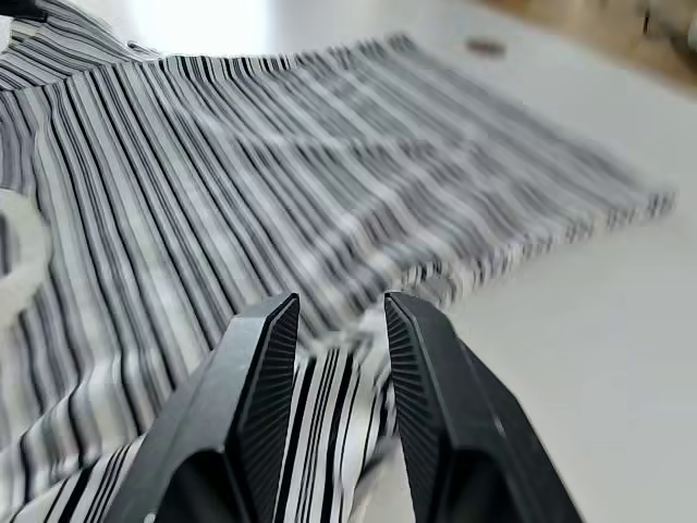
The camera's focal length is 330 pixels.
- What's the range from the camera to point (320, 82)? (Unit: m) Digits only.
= 0.340
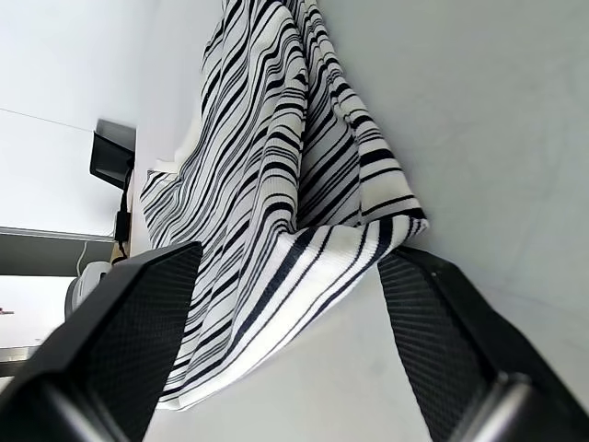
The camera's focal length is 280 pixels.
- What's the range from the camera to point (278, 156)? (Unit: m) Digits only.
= 0.123
